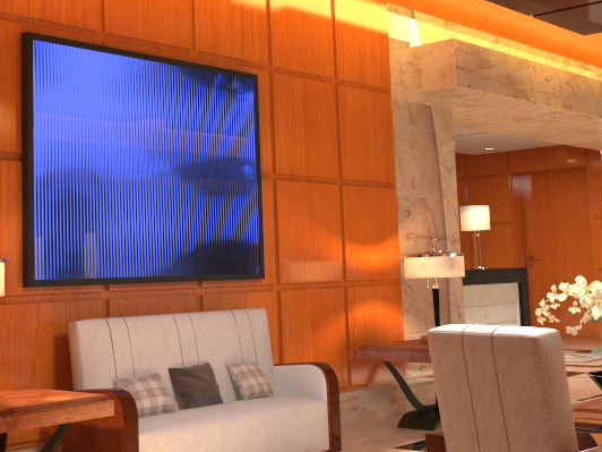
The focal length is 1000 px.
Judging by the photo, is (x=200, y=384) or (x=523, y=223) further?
(x=523, y=223)

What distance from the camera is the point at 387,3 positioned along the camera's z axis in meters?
8.69

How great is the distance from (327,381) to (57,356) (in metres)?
1.73

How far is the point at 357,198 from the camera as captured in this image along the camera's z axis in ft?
26.5

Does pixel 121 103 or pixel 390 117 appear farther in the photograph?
pixel 390 117

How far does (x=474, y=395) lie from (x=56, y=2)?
362cm

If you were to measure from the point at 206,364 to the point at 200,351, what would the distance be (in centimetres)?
9

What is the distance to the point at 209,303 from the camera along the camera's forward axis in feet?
22.0

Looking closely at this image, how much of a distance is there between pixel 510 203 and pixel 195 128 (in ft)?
35.9

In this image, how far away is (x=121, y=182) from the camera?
20.0 feet

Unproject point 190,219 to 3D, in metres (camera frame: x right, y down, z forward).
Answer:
(-0.72, -0.04, 6.53)

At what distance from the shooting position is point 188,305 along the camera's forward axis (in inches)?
258

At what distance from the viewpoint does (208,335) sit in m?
6.27

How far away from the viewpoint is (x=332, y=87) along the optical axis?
7.91 m

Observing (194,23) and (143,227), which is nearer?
(143,227)

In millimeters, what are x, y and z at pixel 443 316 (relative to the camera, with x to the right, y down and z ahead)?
(1244, 790, 9045)

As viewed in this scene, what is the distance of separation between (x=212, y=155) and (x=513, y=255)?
10794 mm

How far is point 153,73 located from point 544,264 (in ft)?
38.0

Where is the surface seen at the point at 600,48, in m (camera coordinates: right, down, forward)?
(3.57, -2.13, 12.17)

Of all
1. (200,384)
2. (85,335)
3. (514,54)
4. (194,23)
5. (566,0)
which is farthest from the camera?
(514,54)

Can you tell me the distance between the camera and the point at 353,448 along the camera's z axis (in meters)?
6.83

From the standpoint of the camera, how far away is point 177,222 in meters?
6.43

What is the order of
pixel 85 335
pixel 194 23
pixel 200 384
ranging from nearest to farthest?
pixel 85 335
pixel 200 384
pixel 194 23
